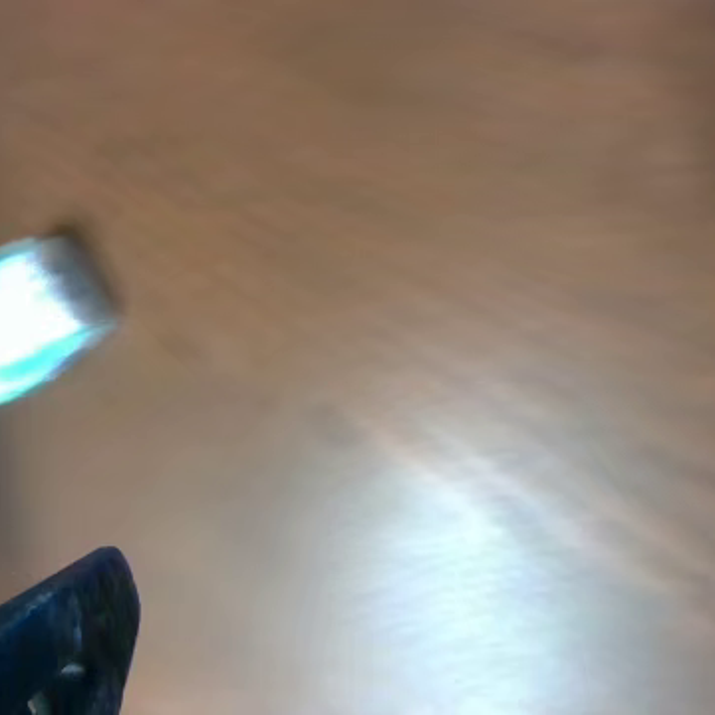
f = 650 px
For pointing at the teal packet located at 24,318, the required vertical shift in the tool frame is down.
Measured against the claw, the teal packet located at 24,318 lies left.
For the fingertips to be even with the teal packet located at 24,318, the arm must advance 0.208 m.
